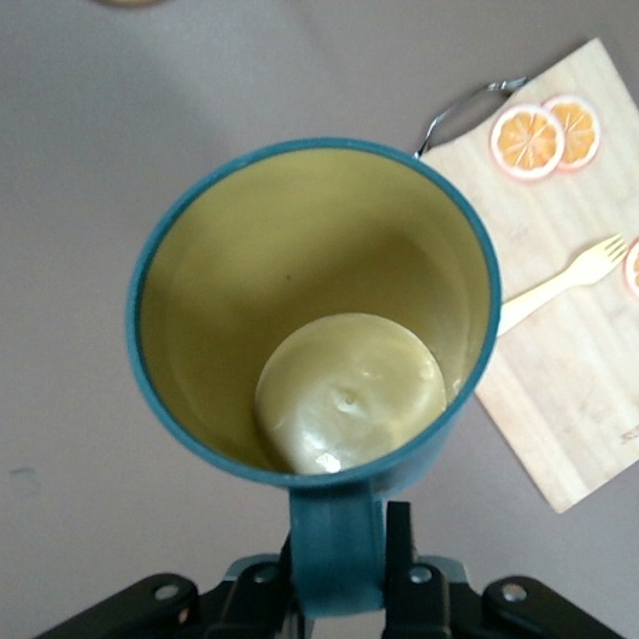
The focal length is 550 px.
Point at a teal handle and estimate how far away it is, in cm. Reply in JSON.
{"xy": [335, 524], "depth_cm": 11.3}
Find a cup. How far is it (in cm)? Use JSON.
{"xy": [304, 230], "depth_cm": 14.6}
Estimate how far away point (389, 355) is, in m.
0.170
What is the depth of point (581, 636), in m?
0.097
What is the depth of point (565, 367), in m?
0.477
